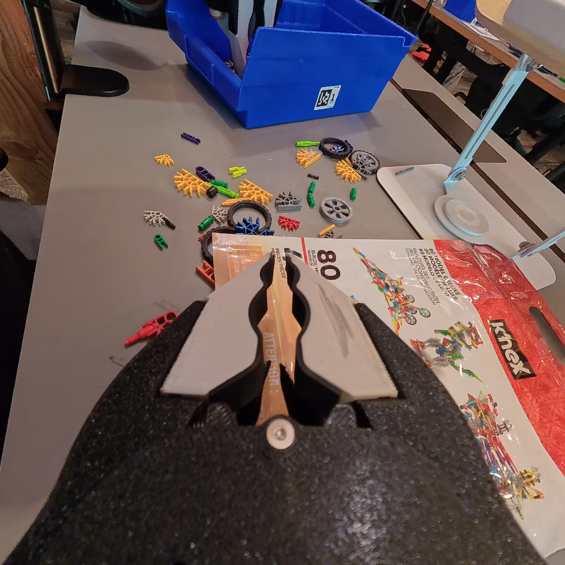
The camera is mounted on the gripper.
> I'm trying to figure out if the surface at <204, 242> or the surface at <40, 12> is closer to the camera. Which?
surface at <204, 242>
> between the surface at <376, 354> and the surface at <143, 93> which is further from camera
surface at <143, 93>
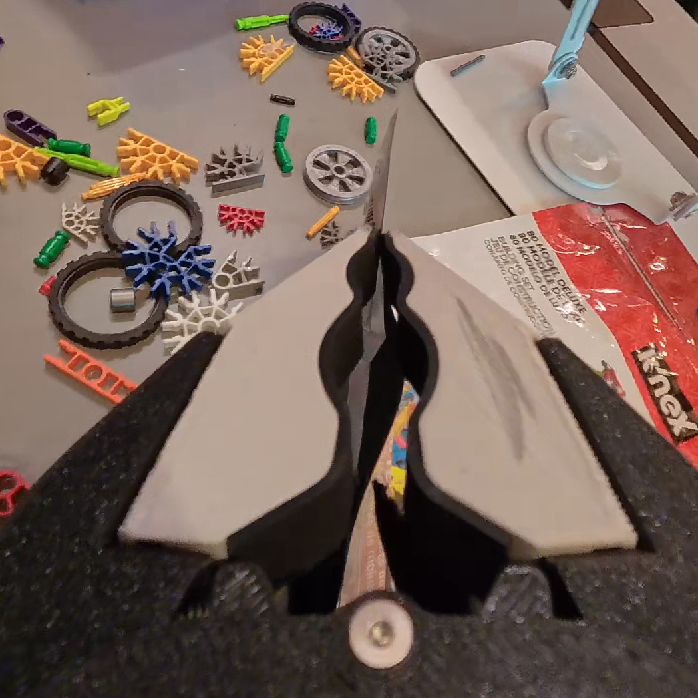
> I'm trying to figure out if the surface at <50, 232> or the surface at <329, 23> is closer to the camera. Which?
surface at <50, 232>
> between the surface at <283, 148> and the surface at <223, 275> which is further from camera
surface at <283, 148>
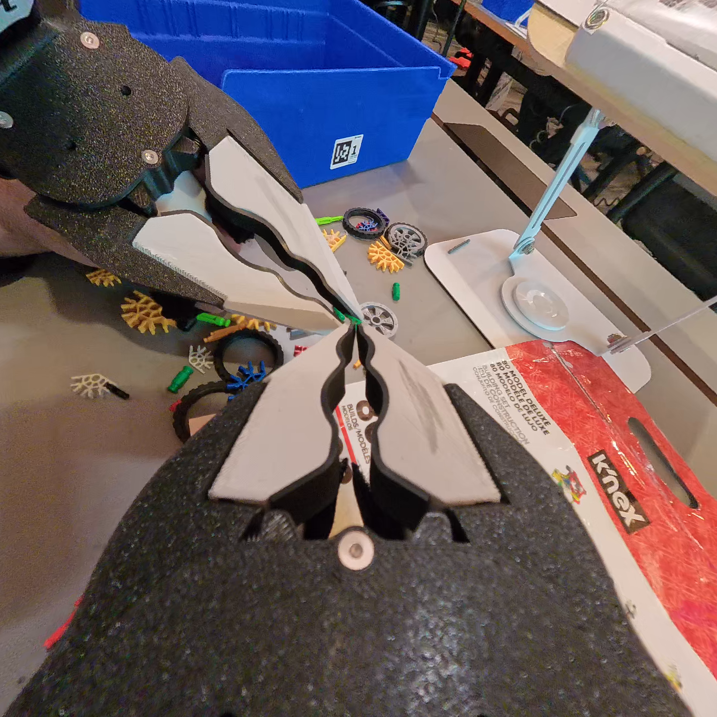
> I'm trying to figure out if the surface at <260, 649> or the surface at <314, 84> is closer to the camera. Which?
surface at <260, 649>
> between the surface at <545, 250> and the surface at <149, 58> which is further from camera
surface at <545, 250>
